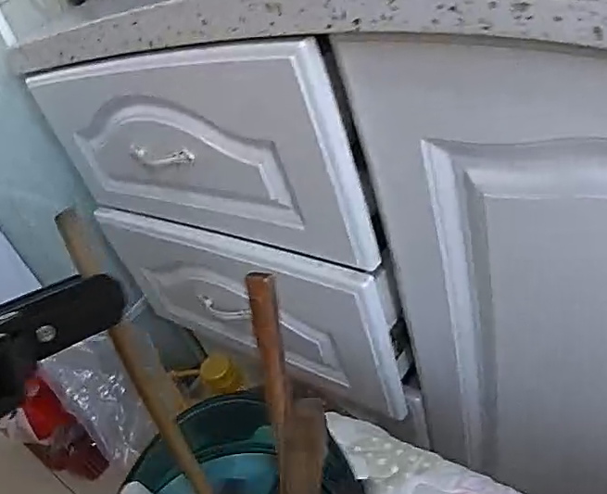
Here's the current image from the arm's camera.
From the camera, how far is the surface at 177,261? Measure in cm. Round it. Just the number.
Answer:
71
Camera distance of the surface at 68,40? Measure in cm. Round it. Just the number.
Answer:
54
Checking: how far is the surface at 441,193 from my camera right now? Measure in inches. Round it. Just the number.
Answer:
17
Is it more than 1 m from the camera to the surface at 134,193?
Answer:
No.
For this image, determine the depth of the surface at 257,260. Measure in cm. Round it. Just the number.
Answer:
58
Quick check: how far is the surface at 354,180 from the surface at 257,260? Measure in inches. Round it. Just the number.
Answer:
7
